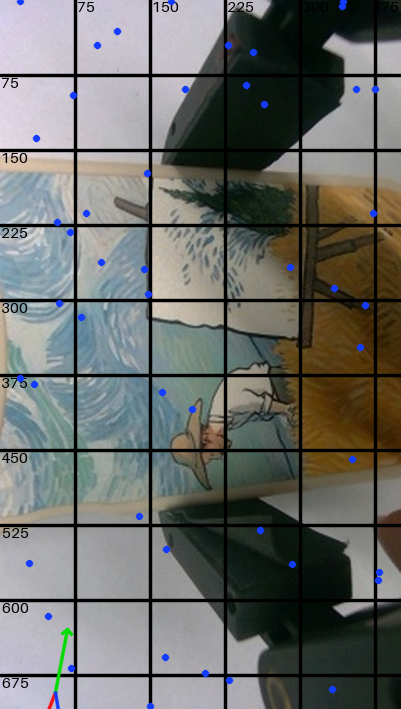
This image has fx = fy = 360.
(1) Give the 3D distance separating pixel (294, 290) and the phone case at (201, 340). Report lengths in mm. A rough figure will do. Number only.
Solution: 24
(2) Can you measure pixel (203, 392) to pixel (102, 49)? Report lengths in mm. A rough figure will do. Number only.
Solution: 92
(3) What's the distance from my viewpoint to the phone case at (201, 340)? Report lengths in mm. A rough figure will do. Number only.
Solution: 78
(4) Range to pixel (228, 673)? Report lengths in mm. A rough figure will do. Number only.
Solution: 93
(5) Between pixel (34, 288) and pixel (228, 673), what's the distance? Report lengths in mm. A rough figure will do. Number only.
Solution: 106
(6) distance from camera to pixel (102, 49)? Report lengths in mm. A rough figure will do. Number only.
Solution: 92
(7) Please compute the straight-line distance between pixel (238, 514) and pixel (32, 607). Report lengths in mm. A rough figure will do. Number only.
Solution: 54
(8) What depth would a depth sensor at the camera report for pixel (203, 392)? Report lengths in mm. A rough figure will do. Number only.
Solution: 77
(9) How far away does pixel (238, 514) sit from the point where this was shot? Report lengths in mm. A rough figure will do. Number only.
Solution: 78
